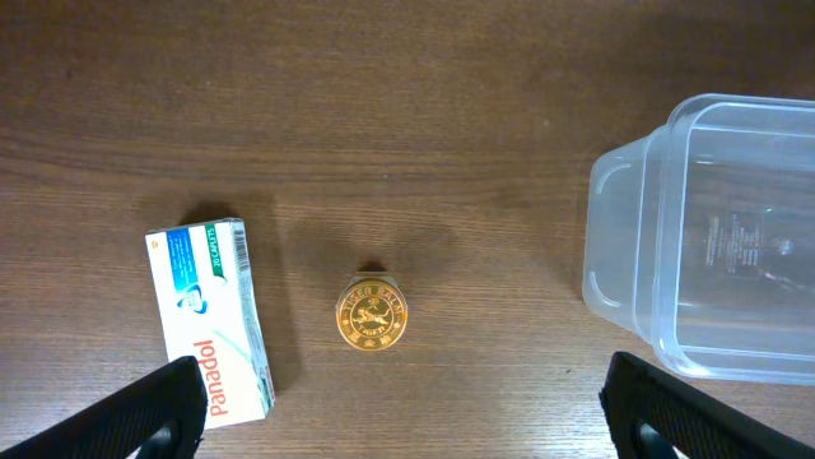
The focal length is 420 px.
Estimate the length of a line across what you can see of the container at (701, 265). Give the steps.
Actual size ≈ 13.1 cm
Opposite edges: (698, 96), (698, 376)
Size in the image = 376 − 96 = 280 px
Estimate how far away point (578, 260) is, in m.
0.289
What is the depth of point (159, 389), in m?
0.079
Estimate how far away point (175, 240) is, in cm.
23.7
